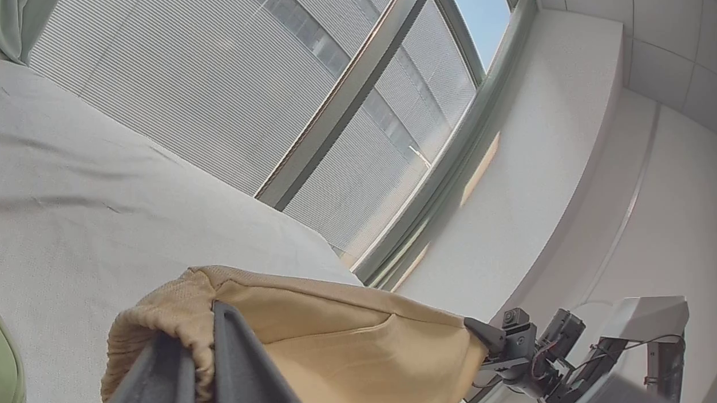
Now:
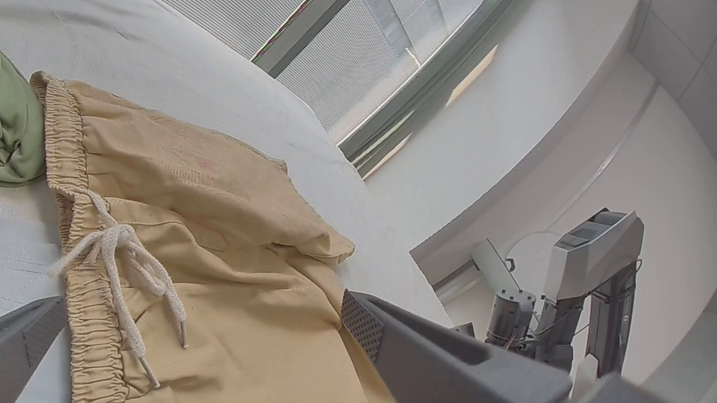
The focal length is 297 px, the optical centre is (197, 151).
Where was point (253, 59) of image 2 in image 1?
[259, 192]
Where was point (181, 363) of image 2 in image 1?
out of view
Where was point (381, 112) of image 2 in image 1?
[396, 227]
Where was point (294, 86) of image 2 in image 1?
[306, 211]
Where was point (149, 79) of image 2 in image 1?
[136, 265]
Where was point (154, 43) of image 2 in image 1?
[148, 211]
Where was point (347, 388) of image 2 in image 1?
out of view
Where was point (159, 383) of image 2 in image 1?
out of view
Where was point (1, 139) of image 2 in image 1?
out of view
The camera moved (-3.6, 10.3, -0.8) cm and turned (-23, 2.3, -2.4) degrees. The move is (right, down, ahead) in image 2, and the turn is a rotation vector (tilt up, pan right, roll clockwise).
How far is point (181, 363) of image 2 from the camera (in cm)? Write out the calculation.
Match in image 1: out of view, so can't triangulate
Depth by eye ≈ 16.5 cm
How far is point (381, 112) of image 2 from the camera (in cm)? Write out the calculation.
Match in image 1: (396, 227)
Lens distortion: too large to triangulate
Depth by eye ≈ 182.0 cm
